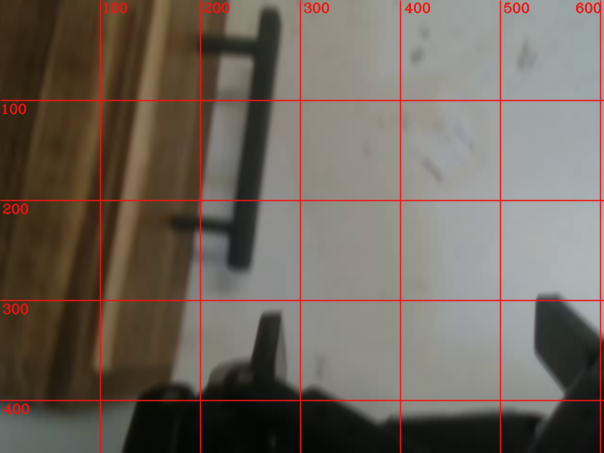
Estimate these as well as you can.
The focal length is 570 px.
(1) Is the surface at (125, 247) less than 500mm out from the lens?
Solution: Yes.
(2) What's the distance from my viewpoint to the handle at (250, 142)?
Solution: 390mm.
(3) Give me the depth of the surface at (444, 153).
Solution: 427mm.
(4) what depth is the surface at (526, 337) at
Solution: 394mm.
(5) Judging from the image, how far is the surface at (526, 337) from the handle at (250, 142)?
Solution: 231mm.
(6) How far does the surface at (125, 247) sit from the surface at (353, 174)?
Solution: 186mm.
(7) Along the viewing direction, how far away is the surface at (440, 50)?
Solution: 444mm.
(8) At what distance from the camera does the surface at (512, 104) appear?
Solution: 428mm.
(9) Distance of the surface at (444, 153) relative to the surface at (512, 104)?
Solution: 62mm.
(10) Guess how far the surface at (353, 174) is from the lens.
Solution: 432mm.
